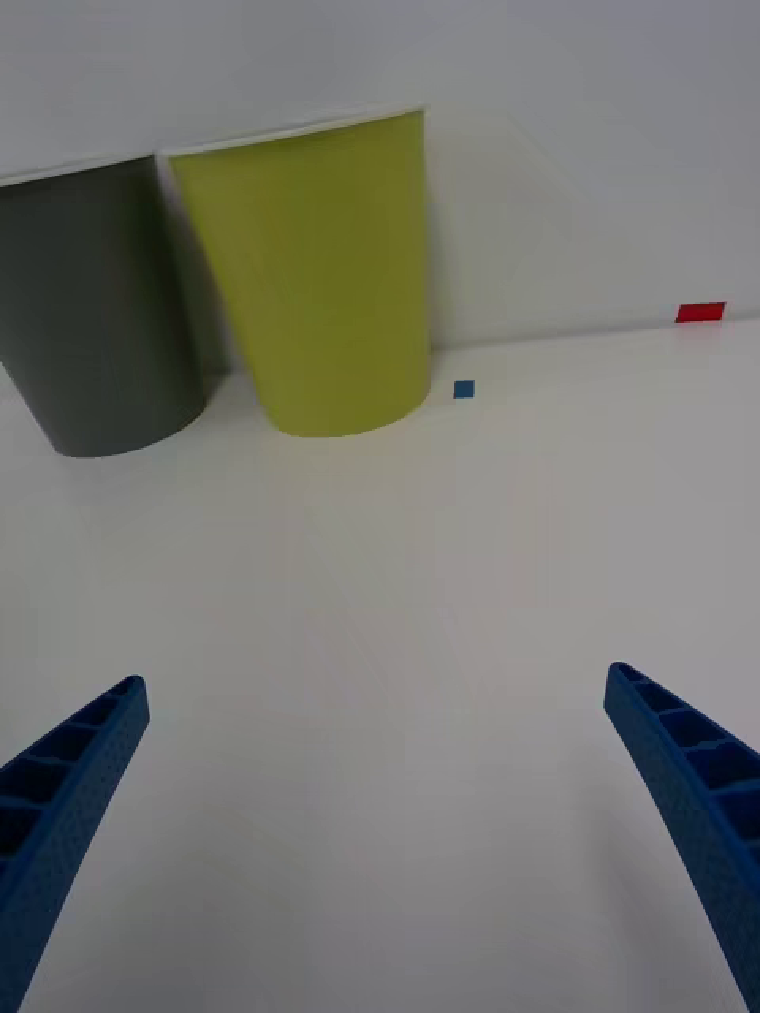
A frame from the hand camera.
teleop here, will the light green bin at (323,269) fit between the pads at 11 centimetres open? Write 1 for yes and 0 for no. 0
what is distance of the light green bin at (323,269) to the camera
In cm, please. 44.7 centimetres.
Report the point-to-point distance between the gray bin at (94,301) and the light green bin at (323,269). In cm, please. 19.1 centimetres.
